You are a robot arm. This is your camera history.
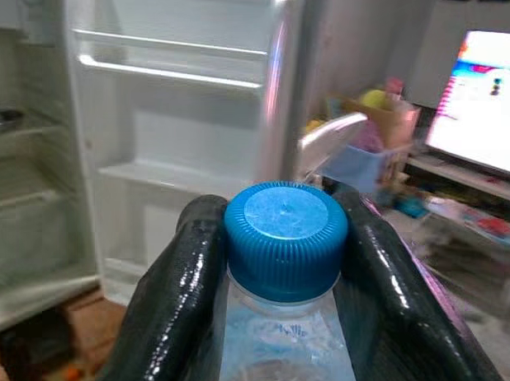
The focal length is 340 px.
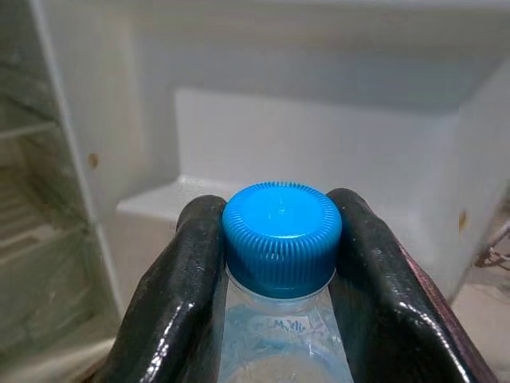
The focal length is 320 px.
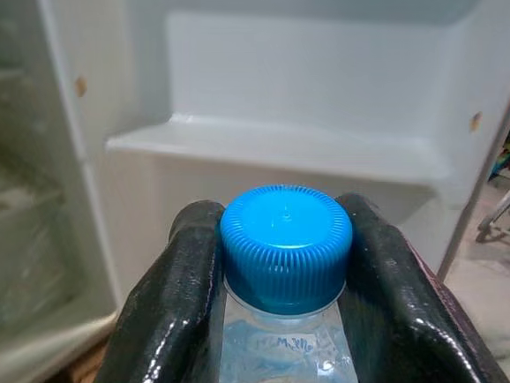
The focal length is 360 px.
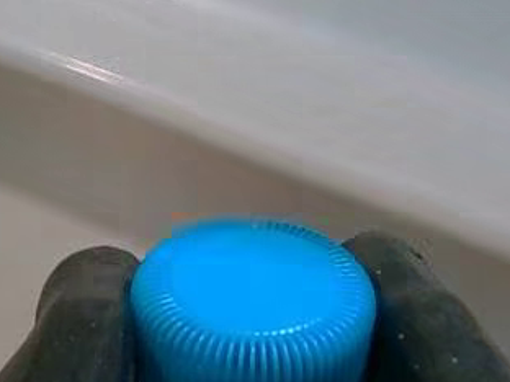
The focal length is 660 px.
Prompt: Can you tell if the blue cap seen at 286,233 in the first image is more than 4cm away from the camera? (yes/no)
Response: Yes.

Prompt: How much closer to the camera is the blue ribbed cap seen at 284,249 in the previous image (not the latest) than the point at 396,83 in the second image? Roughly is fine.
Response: 20cm.

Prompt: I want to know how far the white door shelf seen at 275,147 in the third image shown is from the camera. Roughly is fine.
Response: Roughly 34cm.

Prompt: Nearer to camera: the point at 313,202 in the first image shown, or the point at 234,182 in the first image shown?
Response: The point at 313,202 in the first image shown.

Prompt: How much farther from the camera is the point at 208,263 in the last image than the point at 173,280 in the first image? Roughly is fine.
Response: 2cm.

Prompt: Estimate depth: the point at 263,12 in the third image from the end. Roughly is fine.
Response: Roughly 24cm.

